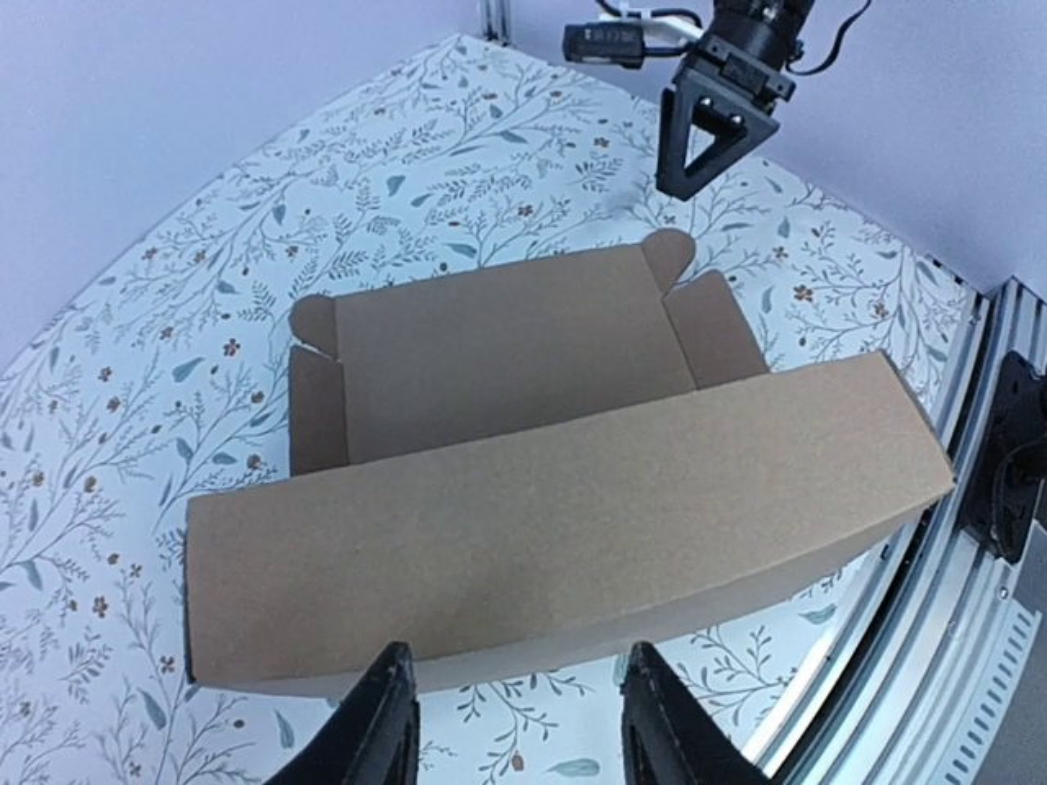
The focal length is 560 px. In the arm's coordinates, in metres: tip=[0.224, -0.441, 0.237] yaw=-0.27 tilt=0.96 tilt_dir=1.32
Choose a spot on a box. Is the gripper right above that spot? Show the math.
Box: at (553, 462)
Going straight down, the gripper lands at: (530, 675)
Error right in the picture: about 0.008 m
Error up in the picture: about 0.064 m
Picture right, in the arm's axes = (cos(yaw), sin(yaw)) = (cos(-0.27), sin(-0.27)) = (0.964, -0.267)
Picture up, in the arm's axes = (-sin(yaw), cos(yaw)) = (0.267, 0.964)
Move = error right * picture right + error up * picture up = 0.008 * (0.964, -0.267) + 0.064 * (0.267, 0.964) = (0.025, 0.060) m
New position = tip + move = (0.224, -0.441) + (0.025, 0.060) = (0.249, -0.381) m
Distance to move = sqrt(0.025^2 + 0.060^2) = 0.065 m
Lined up (within 0.02 m)? 0.065 >= 0.02, so no
